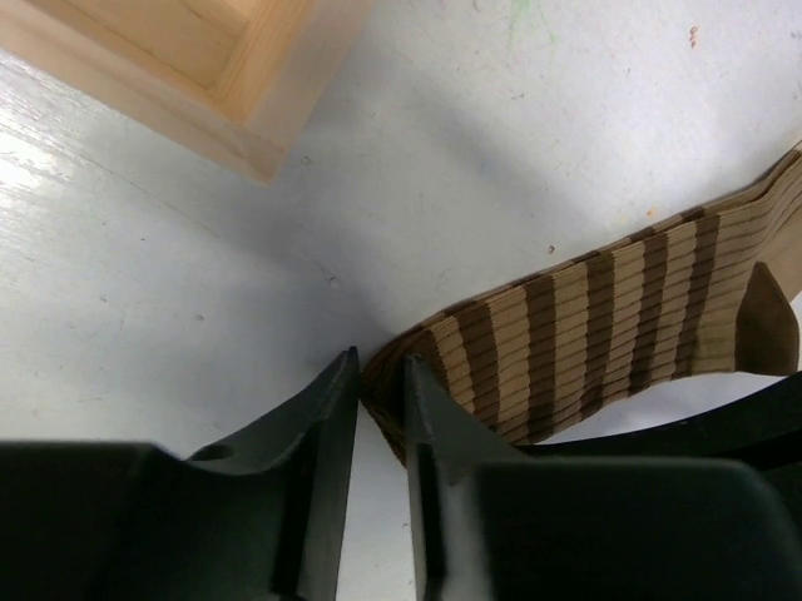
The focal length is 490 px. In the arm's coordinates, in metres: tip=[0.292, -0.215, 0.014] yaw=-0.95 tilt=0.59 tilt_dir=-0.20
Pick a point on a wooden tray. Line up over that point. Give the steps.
Wooden tray: pixel (204, 59)
Where the gripper would land: (372, 352)
Offset right in the image ≈ -0.037 m
Offset up in the image ≈ 0.083 m
Image right, in the arm's axes = (cos(yaw), sin(yaw)) = (cos(-0.95), sin(-0.95)) = (0.582, -0.813)
Image up, in the arm's axes = (-sin(yaw), cos(yaw)) = (0.813, 0.582)
Move = offset right * image right + offset up * image up = -0.037 * (0.582, -0.813) + 0.083 * (0.813, 0.582) = (0.046, 0.078) m
New position = tip + move = (0.292, -0.215) + (0.046, 0.078) = (0.338, -0.137) m
Distance to move = sqrt(0.046^2 + 0.078^2) = 0.091 m
Already lined up (within 0.02 m)? 0.091 >= 0.02, so no
